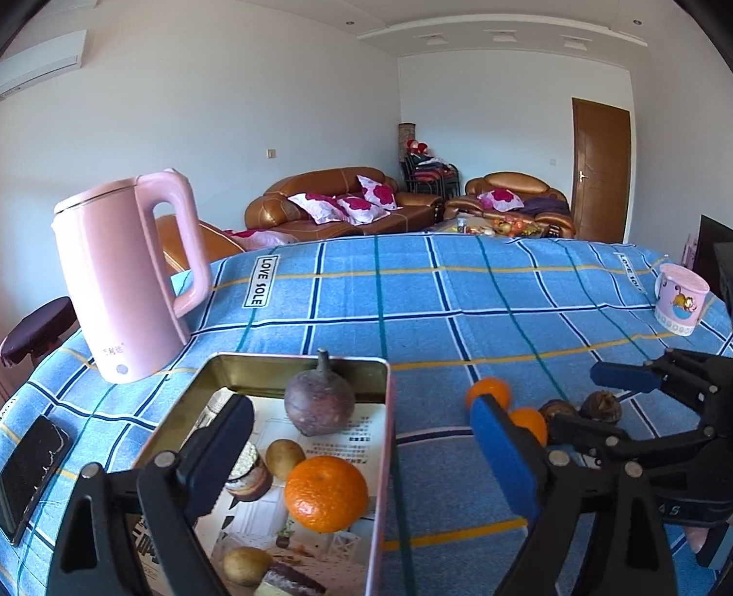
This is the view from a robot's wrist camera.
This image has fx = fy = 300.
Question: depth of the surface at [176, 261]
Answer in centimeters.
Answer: 87.9 cm

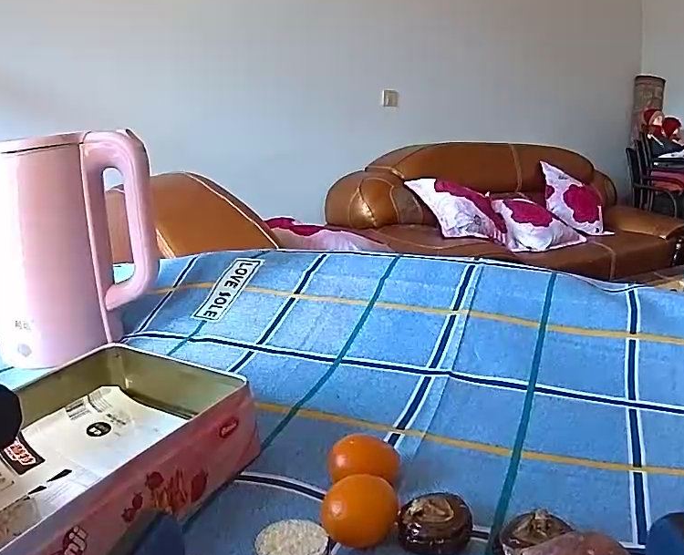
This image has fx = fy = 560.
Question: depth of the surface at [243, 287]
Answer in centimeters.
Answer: 56.2 cm

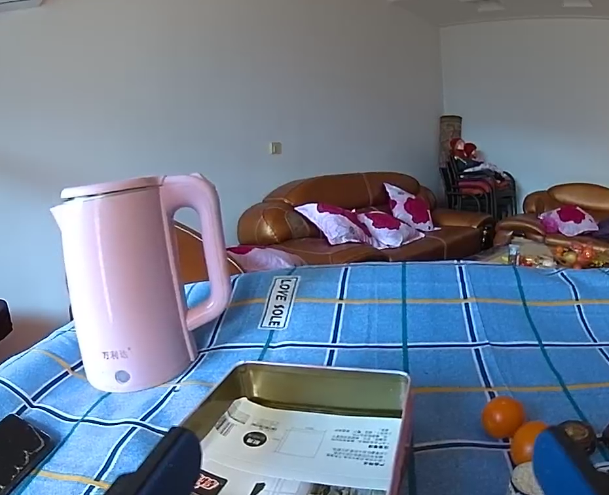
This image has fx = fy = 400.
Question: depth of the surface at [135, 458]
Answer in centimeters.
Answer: 26.2 cm

